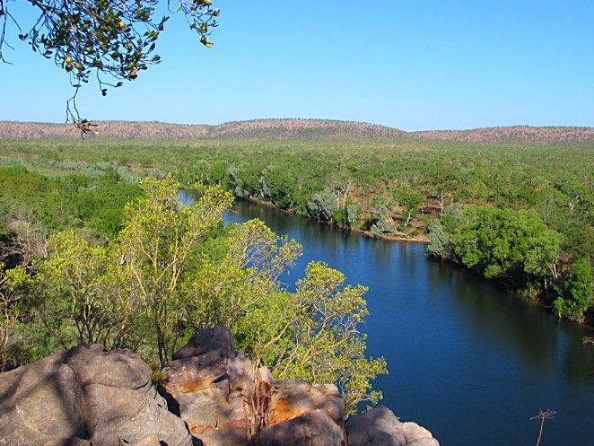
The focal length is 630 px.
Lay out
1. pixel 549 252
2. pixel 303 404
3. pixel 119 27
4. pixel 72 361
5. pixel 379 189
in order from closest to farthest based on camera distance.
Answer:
pixel 119 27, pixel 72 361, pixel 303 404, pixel 549 252, pixel 379 189

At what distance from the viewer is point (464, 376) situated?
28722mm

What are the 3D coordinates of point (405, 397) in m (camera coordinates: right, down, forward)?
(4.37, 7.02, 25.77)

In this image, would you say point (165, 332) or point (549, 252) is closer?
point (165, 332)

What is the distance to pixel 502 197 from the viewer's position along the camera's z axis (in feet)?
219

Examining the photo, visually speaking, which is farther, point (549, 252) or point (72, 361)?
point (549, 252)

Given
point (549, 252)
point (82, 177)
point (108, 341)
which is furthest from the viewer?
point (82, 177)

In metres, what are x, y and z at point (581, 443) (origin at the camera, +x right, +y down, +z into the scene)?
(10.40, 8.05, 23.35)

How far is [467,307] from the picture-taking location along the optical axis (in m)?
39.5

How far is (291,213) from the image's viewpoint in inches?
2842

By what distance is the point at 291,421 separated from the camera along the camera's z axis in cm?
889

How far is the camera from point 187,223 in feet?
47.0

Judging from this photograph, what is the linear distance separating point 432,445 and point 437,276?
37643 mm

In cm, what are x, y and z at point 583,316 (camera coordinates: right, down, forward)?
(1665, 541, 3693)

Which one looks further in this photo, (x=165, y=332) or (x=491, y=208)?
(x=491, y=208)

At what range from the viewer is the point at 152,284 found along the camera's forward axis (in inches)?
570

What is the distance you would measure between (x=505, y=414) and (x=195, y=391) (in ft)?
63.6

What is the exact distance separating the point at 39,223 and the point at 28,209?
512 centimetres

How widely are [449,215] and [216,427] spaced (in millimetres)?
48841

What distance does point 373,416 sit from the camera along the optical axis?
33.3 ft

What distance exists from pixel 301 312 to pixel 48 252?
9.34 m

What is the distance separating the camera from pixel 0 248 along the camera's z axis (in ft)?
61.6

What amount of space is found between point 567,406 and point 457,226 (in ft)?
86.6
